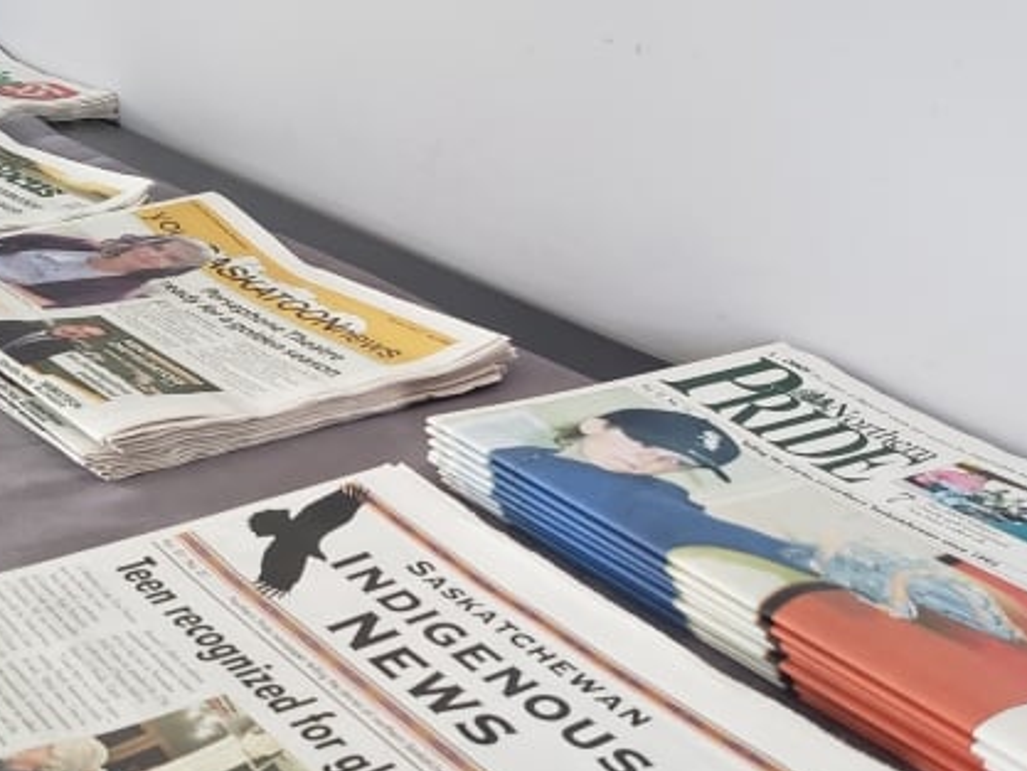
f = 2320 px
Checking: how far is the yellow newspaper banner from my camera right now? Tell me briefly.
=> The yellow newspaper banner appears at a camera distance of 1.3 m.
